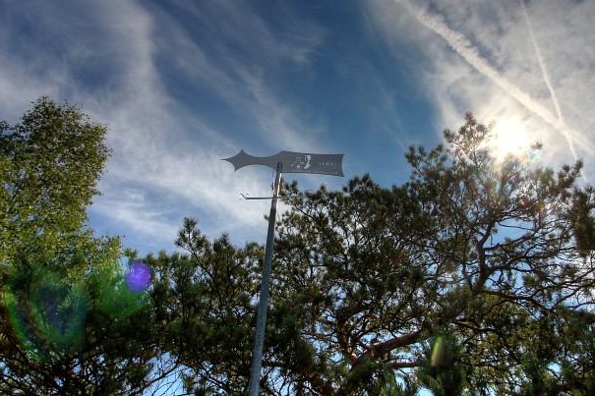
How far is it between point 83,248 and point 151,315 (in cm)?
689

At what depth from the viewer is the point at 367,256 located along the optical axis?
5904 millimetres

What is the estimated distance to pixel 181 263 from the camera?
14.4ft

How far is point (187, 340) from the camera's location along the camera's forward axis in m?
4.21

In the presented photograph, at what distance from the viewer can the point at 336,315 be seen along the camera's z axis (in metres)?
5.98

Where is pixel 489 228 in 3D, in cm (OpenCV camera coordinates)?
(305, 49, 578)

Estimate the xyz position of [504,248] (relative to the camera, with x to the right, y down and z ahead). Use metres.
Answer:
(3.27, 0.80, 5.73)

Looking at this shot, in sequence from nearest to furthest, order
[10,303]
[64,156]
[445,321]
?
[10,303], [445,321], [64,156]

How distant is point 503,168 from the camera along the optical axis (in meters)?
5.67

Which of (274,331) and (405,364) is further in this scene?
(405,364)

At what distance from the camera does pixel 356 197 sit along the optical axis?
681cm

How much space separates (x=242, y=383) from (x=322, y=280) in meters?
1.96

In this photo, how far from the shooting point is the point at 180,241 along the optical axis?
6168 mm

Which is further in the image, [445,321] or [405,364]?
[405,364]

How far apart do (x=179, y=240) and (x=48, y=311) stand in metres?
2.78

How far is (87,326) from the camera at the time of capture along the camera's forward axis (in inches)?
141

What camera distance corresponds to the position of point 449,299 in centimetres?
510

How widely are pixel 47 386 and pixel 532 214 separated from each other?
6.40 meters

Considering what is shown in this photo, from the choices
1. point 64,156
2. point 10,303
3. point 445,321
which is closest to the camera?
point 10,303

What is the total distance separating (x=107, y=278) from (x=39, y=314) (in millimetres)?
581

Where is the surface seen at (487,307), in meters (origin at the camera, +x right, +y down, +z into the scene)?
(2.83, 1.62, 5.40)

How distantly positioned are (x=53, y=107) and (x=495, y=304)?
449 inches

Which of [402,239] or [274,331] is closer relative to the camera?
[274,331]
